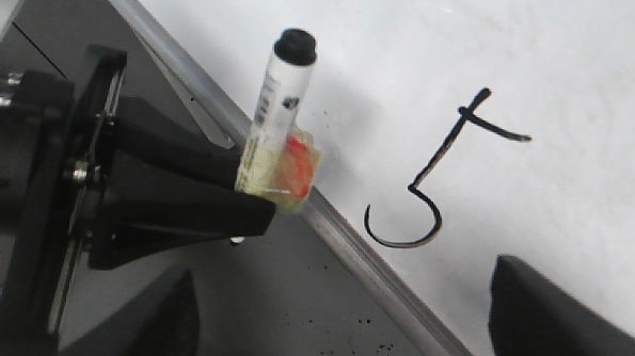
How much lateral travel brings the tool tip in line with the whiteboard at (553, 11)?
A) 0.079 m left B) 0.079 m right
B
How far ahead of the fingertips is the whiteboard at (553, 11), measured along the gripper's pointing direction?
A) 0.105 m B) 0.168 m
A
